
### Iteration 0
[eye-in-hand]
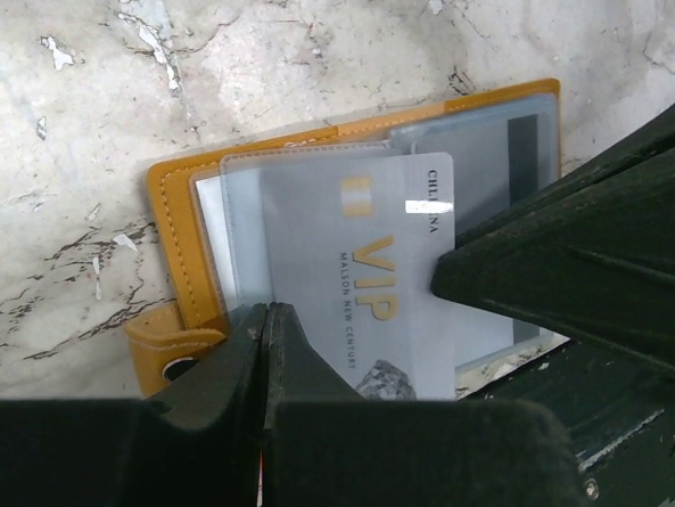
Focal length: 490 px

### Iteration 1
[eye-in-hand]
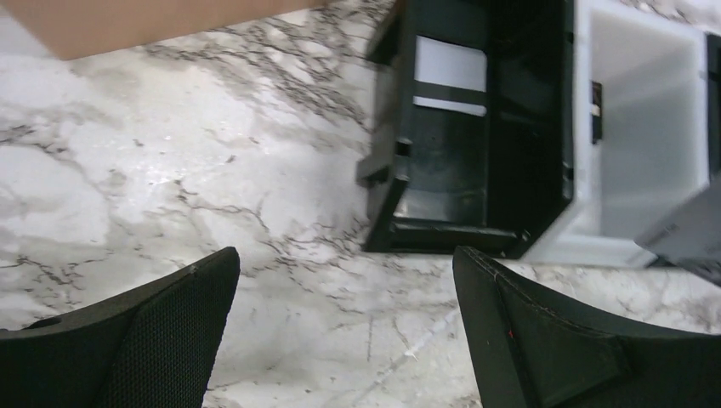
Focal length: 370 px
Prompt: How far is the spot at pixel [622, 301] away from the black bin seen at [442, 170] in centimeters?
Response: about 21.5 cm

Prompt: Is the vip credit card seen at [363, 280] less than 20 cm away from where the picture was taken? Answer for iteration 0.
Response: yes

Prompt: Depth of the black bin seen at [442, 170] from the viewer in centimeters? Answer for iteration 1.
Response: about 28.7 cm

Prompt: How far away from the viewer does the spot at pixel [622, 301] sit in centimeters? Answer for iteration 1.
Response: about 33.3 cm

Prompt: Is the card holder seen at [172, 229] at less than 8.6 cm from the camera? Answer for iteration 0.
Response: no

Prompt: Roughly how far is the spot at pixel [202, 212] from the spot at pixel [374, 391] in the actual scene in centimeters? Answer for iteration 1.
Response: about 17.2 cm

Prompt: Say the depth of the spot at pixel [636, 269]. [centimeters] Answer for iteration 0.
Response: about 12.7 cm

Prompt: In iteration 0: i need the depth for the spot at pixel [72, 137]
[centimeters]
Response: about 12.2 cm

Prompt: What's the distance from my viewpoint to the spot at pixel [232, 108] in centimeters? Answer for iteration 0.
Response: about 14.4 cm

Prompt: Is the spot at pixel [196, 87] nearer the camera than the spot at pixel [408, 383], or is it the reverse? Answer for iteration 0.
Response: the spot at pixel [196, 87]

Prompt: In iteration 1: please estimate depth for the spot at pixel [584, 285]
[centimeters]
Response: about 32.2 cm

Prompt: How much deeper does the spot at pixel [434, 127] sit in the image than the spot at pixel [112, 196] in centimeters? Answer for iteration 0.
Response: about 3.5 cm

